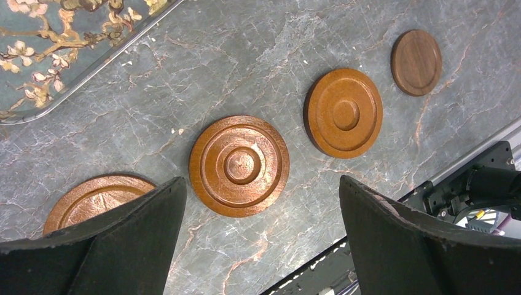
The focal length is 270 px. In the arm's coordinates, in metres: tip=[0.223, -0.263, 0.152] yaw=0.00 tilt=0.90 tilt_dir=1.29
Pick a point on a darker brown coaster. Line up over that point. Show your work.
Darker brown coaster: at (239, 157)
Spot straight below the gripper: (219, 163)
Gap right in the image ≈ 0.022 m
Gap up in the image ≈ 0.006 m
Image right, in the arm's axes = (cos(yaw), sin(yaw)) = (cos(0.00), sin(0.00)) = (1.000, 0.000)
Image up, in the arm's axes = (-sin(yaw), cos(yaw)) = (0.000, 1.000)
Move = gap right * image right + gap up * image up = 0.022 * (1.000, 0.000) + 0.006 * (0.000, 1.000) = (0.022, 0.006) m
New position = tip + move = (0.223, -0.263) + (0.022, 0.006) = (0.245, -0.257) m
Distance to move = sqrt(0.022^2 + 0.006^2) = 0.023 m
Already lined up (within 0.02 m)? 0.023 >= 0.02, so no
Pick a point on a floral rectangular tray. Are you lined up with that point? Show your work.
Floral rectangular tray: at (64, 36)
Spot straight below the gripper: (219, 163)
Gap right in the image ≈ -0.133 m
Gap up in the image ≈ 0.114 m
Image right, in the arm's axes = (cos(yaw), sin(yaw)) = (cos(0.00), sin(0.00)) = (1.000, 0.000)
Image up, in the arm's axes = (-sin(yaw), cos(yaw)) = (0.000, 1.000)
Move = gap right * image right + gap up * image up = -0.133 * (1.000, 0.000) + 0.114 * (0.000, 1.000) = (-0.133, 0.114) m
New position = tip + move = (0.223, -0.263) + (-0.133, 0.114) = (0.090, -0.149) m
Distance to move = sqrt((-0.133)^2 + 0.114^2) = 0.175 m
Lined up (within 0.02 m)? 0.175 >= 0.02, so no
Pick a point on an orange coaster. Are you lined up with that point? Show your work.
Orange coaster: at (342, 106)
Spot straight below the gripper: (219, 163)
Gap right in the image ≈ 0.151 m
Gap up in the image ≈ 0.065 m
Image right, in the arm's axes = (cos(yaw), sin(yaw)) = (cos(0.00), sin(0.00)) = (1.000, 0.000)
Image up, in the arm's axes = (-sin(yaw), cos(yaw)) = (0.000, 1.000)
Move = gap right * image right + gap up * image up = 0.151 * (1.000, 0.000) + 0.065 * (0.000, 1.000) = (0.151, 0.065) m
New position = tip + move = (0.223, -0.263) + (0.151, 0.065) = (0.374, -0.198) m
Distance to move = sqrt(0.151^2 + 0.065^2) = 0.164 m
Lined up (within 0.02 m)? 0.164 >= 0.02, so no
